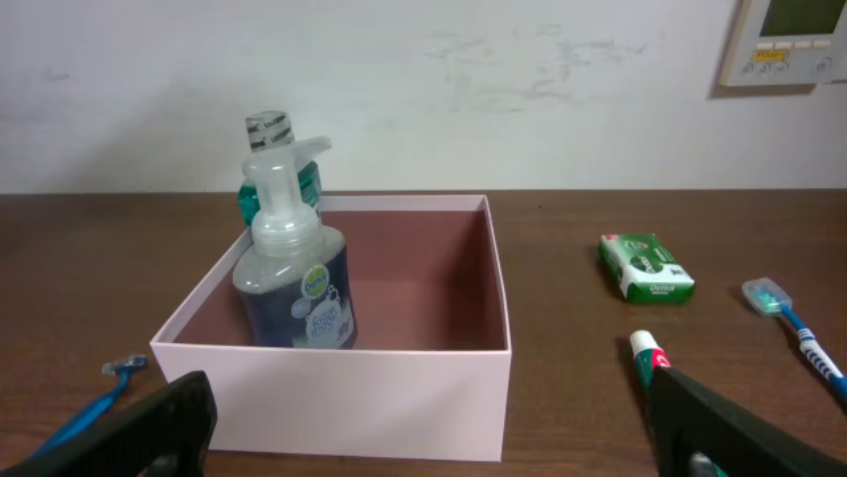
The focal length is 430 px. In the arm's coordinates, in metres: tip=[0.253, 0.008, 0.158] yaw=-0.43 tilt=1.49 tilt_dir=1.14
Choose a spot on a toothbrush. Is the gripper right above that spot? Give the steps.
Toothbrush: at (765, 296)
Where the gripper would land: below the image
Gap right in the image ≈ 0.295 m
Gap up in the image ≈ 0.234 m
Image right, in the arm's axes = (cos(yaw), sin(yaw)) = (cos(-0.43), sin(-0.43)) = (0.909, -0.417)
Image up, in the arm's axes = (-sin(yaw), cos(yaw)) = (0.417, 0.909)
Move = gap right · image right + gap up · image up = 0.295 · (0.909, -0.417) + 0.234 · (0.417, 0.909) = (0.366, 0.090) m
New position = tip + move = (0.253, 0.008) + (0.366, 0.090) = (0.619, 0.098) m
Length of the move = √(0.366² + 0.090²) = 0.377 m
Lined up (within 0.02 m)? 0.377 ≥ 0.02, so no
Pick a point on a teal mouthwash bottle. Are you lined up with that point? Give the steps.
Teal mouthwash bottle: at (269, 125)
Where the gripper would land: below the image
Gap right in the image ≈ -0.107 m
Gap up in the image ≈ 0.236 m
Image right, in the arm's axes = (cos(yaw), sin(yaw)) = (cos(-0.43), sin(-0.43)) = (0.909, -0.417)
Image up, in the arm's axes = (-sin(yaw), cos(yaw)) = (0.417, 0.909)
Move = gap right · image right + gap up · image up = -0.107 · (0.909, -0.417) + 0.236 · (0.417, 0.909) = (0.001, 0.259) m
New position = tip + move = (0.253, 0.008) + (0.001, 0.259) = (0.254, 0.267) m
Length of the move = √(0.001² + 0.259²) = 0.259 m
Lined up (within 0.02 m)? 0.259 ≥ 0.02, so no
